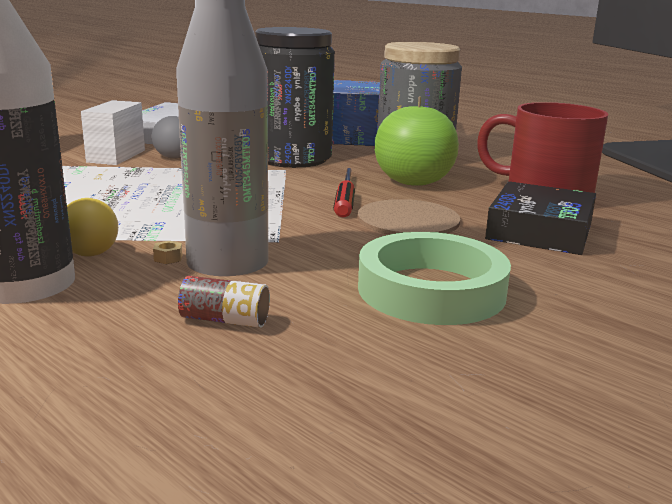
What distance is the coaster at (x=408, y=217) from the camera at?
618mm
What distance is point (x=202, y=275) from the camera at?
503mm
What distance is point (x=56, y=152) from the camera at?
450mm
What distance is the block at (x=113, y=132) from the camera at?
747mm
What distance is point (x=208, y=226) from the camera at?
490mm
